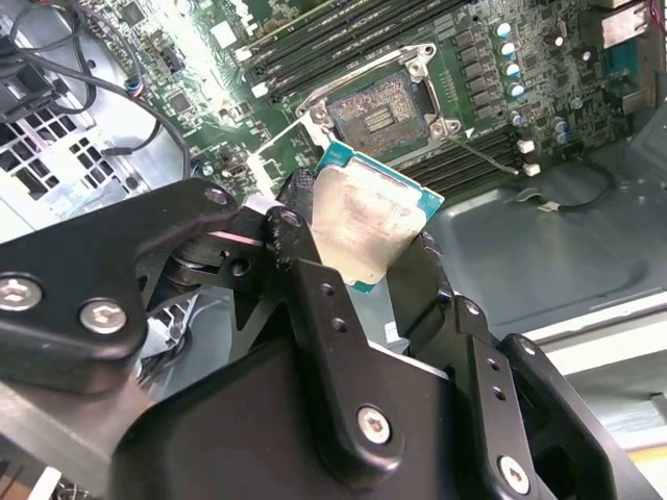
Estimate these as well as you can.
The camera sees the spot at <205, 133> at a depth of 30.4 cm.
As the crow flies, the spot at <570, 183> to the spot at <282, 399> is 29.5 cm.
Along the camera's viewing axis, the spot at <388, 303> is 28.6 cm out.
